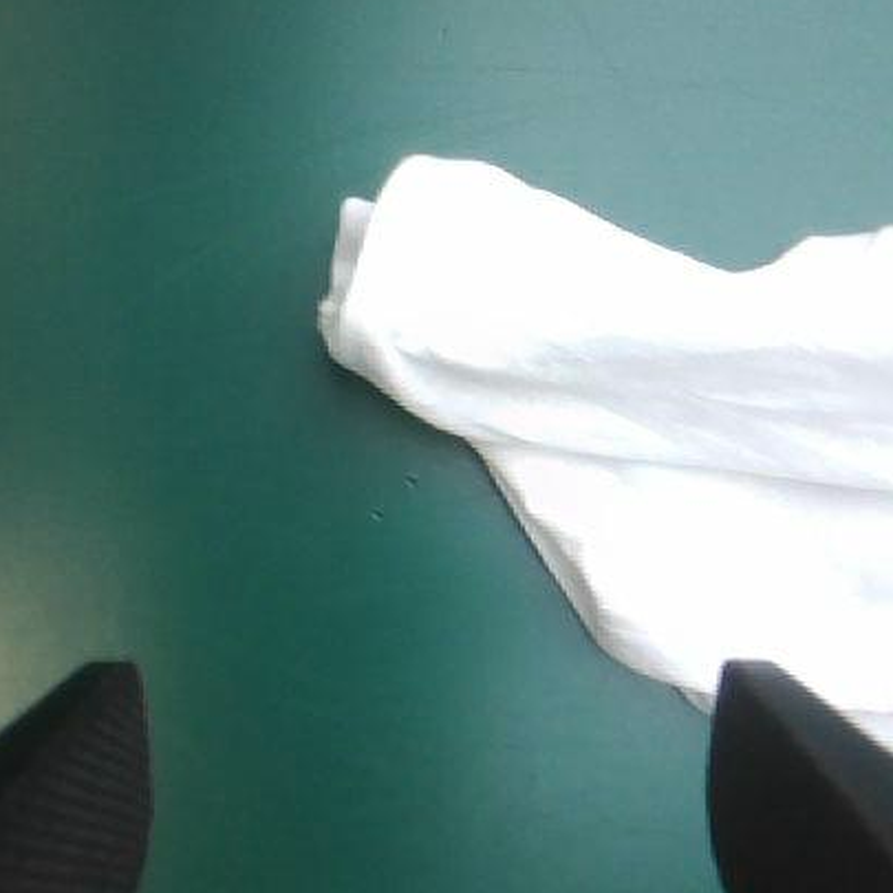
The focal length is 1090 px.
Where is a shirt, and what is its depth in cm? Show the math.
Pixel: (792, 395)
Endpoints: (711, 709), (762, 267)
Apparent span = sqrt((762 - 711)^2 + (709 - 267)^2) = 445 px
Physical span: about 12.3 cm
Depth = focal length * physical span / apparent span = 1090 * 12.3 / 445 = 30.1 cm
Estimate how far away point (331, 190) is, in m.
0.309
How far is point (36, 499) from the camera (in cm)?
30.8
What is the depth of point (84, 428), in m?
0.309
